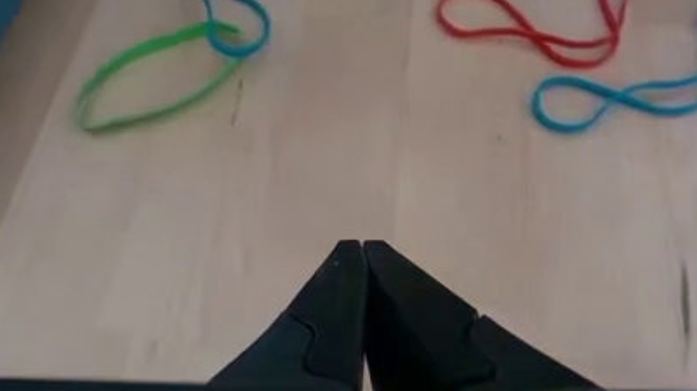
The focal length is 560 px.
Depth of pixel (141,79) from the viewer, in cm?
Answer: around 22.0 centimetres
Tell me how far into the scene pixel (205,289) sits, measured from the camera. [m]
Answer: around 0.186 metres
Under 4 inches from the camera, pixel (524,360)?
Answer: yes
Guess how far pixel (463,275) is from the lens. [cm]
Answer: around 19.6 centimetres
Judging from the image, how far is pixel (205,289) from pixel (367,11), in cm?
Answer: around 13.8 centimetres
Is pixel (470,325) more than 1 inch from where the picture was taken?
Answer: yes
